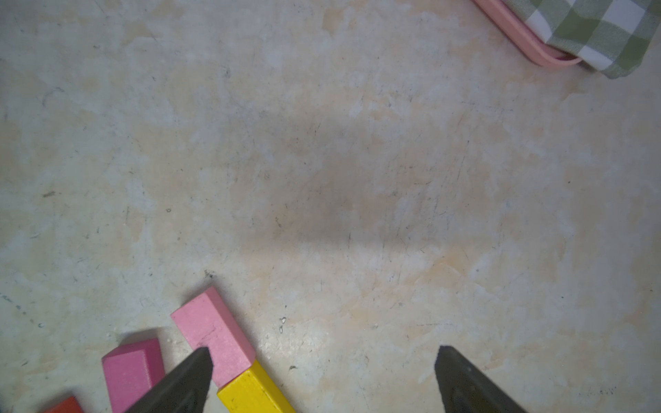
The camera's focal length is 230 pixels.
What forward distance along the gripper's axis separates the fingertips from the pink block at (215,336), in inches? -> about 1.7in
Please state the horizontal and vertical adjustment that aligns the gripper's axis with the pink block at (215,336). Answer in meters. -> left 0.077m / down 0.052m
